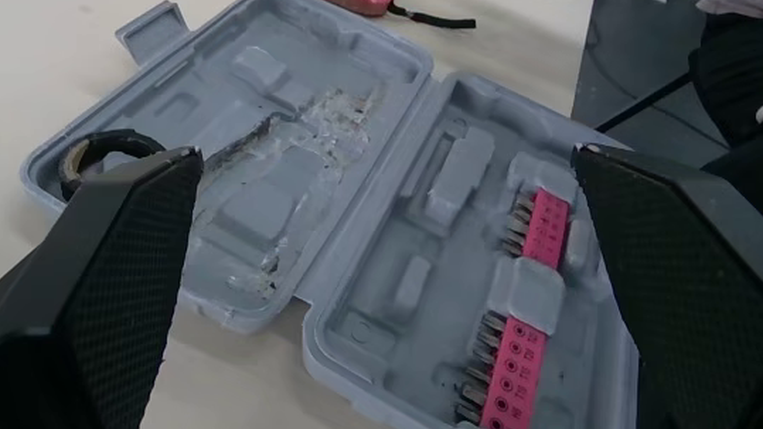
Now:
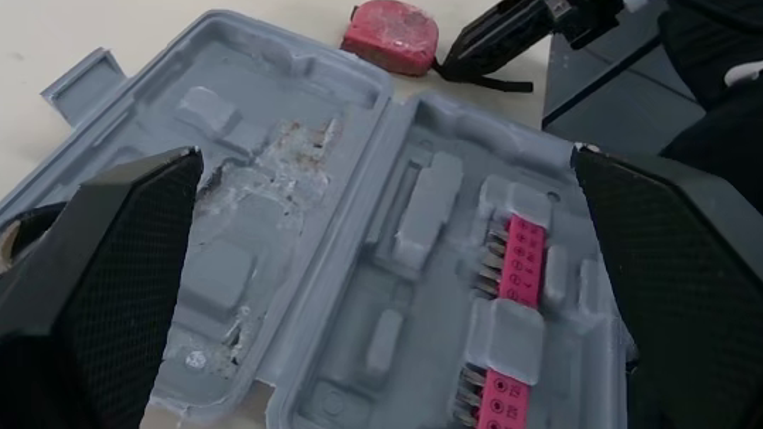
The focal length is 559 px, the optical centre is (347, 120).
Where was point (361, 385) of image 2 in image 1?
[388, 319]
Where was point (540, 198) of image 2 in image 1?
[566, 177]
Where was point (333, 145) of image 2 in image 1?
[374, 109]
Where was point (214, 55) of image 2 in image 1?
[266, 24]
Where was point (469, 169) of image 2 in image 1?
[499, 147]
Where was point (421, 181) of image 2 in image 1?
[454, 150]
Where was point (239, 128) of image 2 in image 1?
[288, 86]
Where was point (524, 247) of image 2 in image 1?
[549, 217]
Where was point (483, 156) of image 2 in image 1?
[513, 138]
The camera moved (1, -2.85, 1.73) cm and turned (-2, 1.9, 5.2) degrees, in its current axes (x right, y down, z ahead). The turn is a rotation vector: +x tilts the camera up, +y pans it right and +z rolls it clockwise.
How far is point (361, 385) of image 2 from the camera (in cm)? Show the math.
Same point in image 1: (388, 319)
Lens distortion: small
With the camera's turn undone = (388, 319) rotated by (2, -1.9, -5.2) degrees = (386, 293)
Shift in y = 293 - 385 = -92 px
Pixels from centre = 293 - 120 = 173 px
Depth = (focal length * move down - pixels from centre * move ahead) / shift = (559 * (-2.85) - 173 * 1.73) / (-92) = (-1593.15 - 299.29) / (-92) = -1892.44 / (-92) = 20.6 cm
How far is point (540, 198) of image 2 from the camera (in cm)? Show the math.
Same point in image 1: (566, 177)
Lens distortion: small
With the camera's turn undone = (566, 177) rotated by (2, -1.9, -5.2) degrees = (548, 138)
Shift in y = 138 - 198 = -60 px
Pixels from centre = 138 - 120 = 18 px
Depth = (focal length * move down - pixels from centre * move ahead) / shift = (559 * (-2.85) - 18 * 1.73) / (-60) = (-1593.15 - 31.14) / (-60) = -1624.29 / (-60) = 27.1 cm
